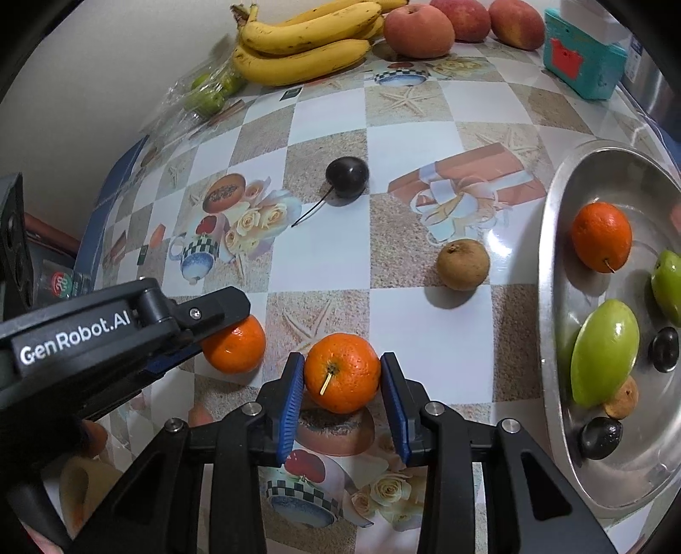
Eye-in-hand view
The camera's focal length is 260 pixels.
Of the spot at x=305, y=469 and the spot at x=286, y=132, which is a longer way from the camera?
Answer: the spot at x=286, y=132
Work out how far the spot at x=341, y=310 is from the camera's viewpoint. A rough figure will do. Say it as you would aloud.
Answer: fifteen centimetres
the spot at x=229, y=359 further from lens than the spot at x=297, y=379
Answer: yep
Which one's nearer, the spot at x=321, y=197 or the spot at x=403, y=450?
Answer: the spot at x=403, y=450
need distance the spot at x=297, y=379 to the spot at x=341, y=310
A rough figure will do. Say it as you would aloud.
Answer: six centimetres
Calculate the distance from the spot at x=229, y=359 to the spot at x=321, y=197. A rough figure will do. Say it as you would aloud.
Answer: twelve centimetres
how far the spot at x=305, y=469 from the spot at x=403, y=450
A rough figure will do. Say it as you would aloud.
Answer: nine centimetres
